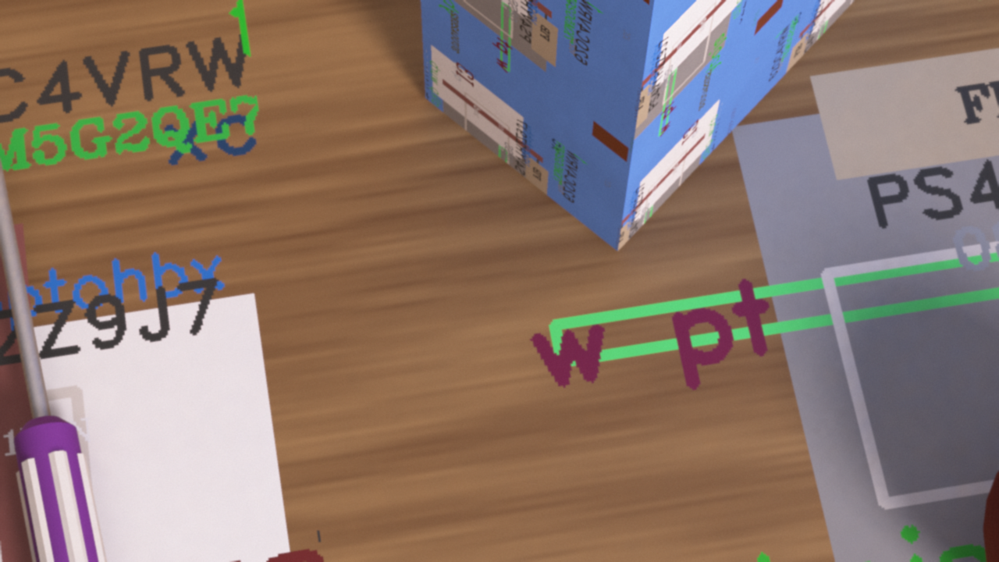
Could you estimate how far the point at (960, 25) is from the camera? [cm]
Approx. 52.6 cm

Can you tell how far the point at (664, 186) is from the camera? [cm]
Approx. 49.6 cm

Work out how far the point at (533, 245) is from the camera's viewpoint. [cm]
Approx. 50.2 cm

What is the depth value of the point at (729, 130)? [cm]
Approx. 51.1 cm

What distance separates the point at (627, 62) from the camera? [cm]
Approx. 42.3 cm

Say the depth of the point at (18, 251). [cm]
Approx. 49.2 cm

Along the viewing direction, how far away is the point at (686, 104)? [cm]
Approx. 46.4 cm

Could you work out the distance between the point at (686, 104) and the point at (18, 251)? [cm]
Approx. 15.6 cm

